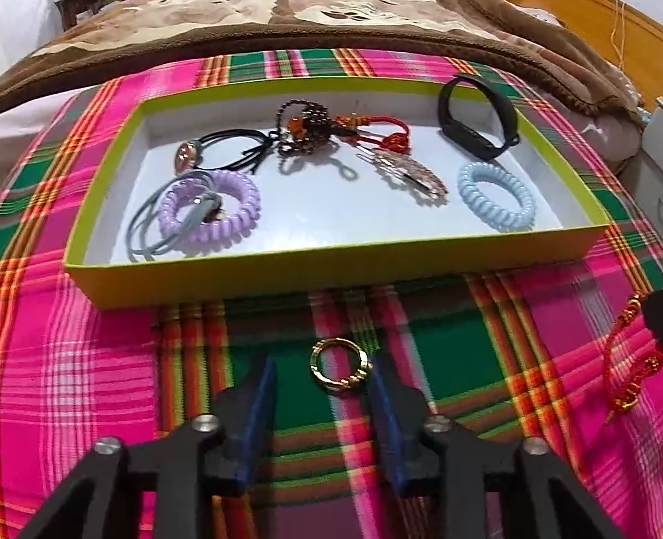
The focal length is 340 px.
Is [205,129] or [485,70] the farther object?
[485,70]

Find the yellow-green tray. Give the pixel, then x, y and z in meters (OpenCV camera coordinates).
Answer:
[336, 270], at (0.002, 0.001, 0.132)

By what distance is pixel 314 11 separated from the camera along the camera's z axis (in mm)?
686

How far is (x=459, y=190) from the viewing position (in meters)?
0.19

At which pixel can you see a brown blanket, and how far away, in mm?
(325, 13), 689 mm

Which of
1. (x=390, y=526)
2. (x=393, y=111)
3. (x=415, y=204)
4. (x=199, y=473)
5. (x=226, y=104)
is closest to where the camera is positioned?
(x=199, y=473)

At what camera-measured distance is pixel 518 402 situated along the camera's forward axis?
121 mm

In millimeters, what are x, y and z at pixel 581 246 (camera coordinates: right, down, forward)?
(146, -14, 155)

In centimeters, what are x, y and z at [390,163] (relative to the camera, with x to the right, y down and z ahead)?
(3.6, -6.4, 19.4)

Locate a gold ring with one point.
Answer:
[340, 366]

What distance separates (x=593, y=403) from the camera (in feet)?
0.39

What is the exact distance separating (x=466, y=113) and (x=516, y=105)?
0.378ft

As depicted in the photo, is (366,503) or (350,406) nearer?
(366,503)

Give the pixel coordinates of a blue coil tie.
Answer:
[497, 196]

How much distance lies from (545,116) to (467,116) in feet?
0.46

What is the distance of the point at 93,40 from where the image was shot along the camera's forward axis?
1.604 feet

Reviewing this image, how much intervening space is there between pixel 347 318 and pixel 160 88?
0.29 metres

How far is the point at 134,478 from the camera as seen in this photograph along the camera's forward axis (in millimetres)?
59

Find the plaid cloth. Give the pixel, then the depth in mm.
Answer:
(53, 389), 104 mm

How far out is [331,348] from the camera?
132mm

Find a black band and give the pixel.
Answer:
(475, 117)

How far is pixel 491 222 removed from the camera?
175 mm

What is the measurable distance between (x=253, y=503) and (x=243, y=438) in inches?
1.74
